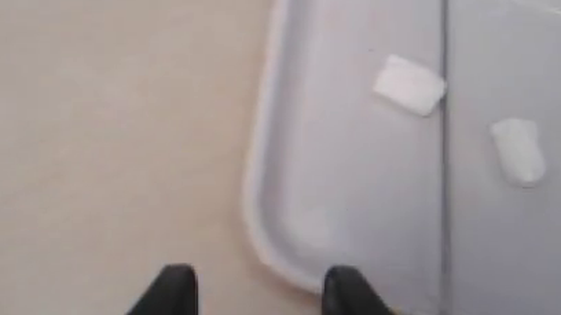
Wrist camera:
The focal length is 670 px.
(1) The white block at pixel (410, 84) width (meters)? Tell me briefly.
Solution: The real-world width of the white block at pixel (410, 84) is close to 0.028 m.
